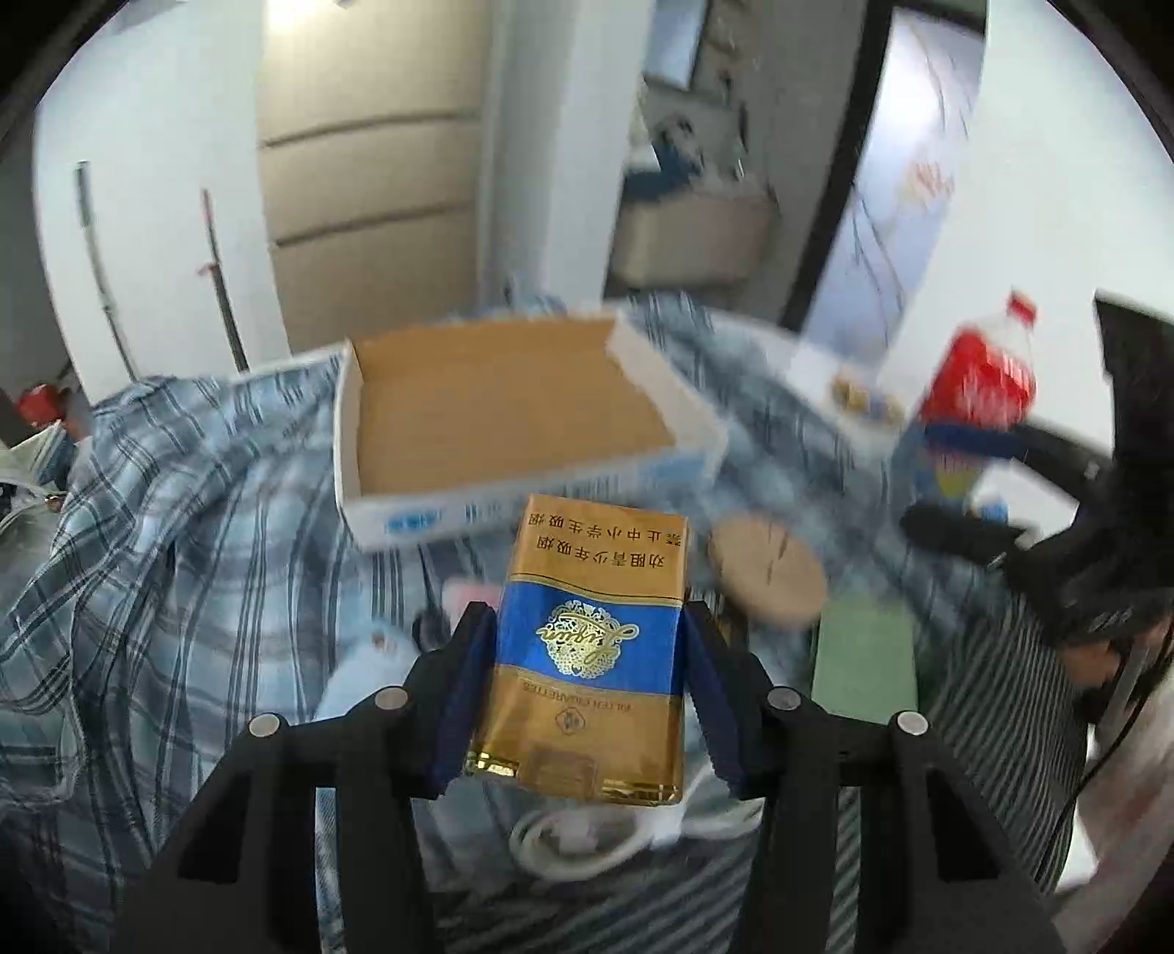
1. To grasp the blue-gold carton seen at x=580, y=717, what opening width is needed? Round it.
Around 5 cm.
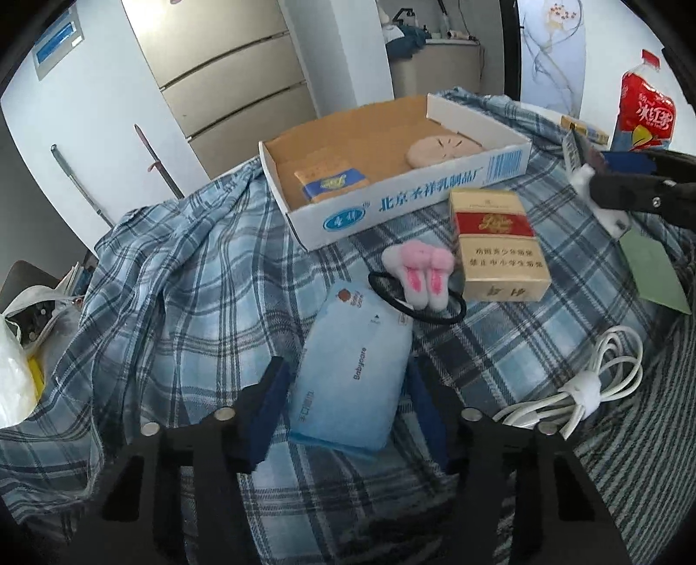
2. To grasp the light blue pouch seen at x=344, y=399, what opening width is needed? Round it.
Around 5 cm.
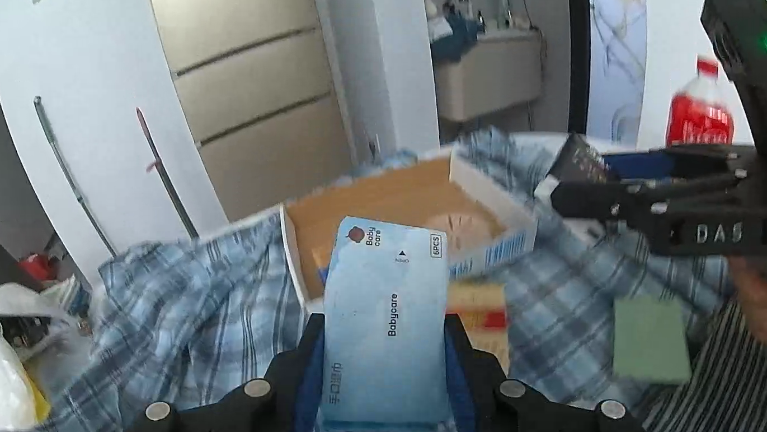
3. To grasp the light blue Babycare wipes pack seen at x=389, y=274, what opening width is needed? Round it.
Around 4 cm.
